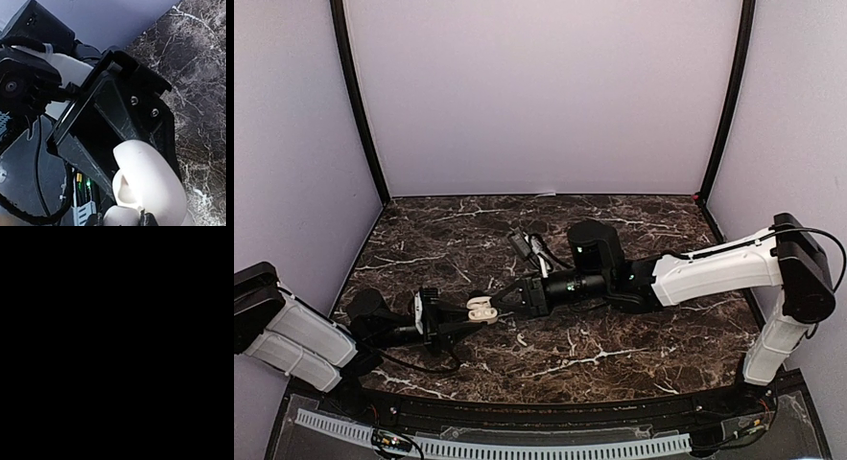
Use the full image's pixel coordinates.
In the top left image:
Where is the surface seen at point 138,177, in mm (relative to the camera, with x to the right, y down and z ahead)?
(11, 28, 111)

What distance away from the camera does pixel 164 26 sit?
506 mm

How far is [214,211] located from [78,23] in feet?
1.554

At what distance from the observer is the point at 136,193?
110mm

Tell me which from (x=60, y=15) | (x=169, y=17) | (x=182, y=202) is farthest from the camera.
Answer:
(x=60, y=15)

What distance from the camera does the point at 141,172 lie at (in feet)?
0.367

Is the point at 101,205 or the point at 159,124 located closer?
the point at 159,124

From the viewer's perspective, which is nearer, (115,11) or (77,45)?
(77,45)

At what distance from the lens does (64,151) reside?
18.5 cm

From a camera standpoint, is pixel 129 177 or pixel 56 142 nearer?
pixel 129 177

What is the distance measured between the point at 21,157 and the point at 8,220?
0.574ft

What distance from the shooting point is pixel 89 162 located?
6.62 inches

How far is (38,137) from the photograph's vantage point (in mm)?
654

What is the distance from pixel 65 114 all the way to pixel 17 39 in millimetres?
73

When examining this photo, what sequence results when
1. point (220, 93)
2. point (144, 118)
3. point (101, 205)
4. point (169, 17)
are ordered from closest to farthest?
point (144, 118), point (220, 93), point (101, 205), point (169, 17)

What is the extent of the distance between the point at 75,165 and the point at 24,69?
72 mm

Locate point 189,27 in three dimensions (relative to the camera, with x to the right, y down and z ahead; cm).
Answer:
(13.6, -15.1, 44.4)

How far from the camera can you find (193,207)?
0.282m

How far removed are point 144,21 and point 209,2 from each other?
7.10 inches

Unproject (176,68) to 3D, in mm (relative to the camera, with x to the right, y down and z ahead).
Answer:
(103, -72, 418)

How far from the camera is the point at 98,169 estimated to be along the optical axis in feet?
0.535

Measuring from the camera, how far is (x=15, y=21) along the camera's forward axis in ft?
0.714

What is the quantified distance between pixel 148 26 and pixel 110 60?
441 millimetres
